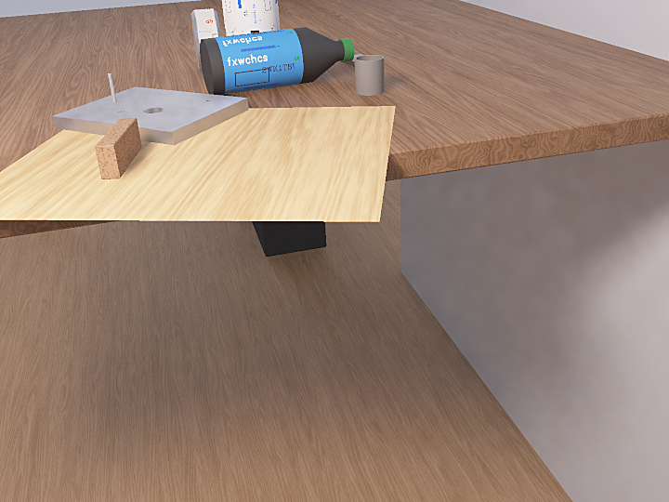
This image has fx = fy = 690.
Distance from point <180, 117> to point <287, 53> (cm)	19cm
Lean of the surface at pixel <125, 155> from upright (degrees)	0 deg
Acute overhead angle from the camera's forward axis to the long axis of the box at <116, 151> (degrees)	0 deg
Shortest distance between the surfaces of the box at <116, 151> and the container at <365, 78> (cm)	28cm
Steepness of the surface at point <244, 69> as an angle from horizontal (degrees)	90 deg
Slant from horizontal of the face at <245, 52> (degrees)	57 deg
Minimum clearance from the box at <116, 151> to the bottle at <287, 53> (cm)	17cm
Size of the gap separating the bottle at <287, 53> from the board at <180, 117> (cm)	2cm
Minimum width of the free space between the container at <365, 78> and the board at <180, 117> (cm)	14cm
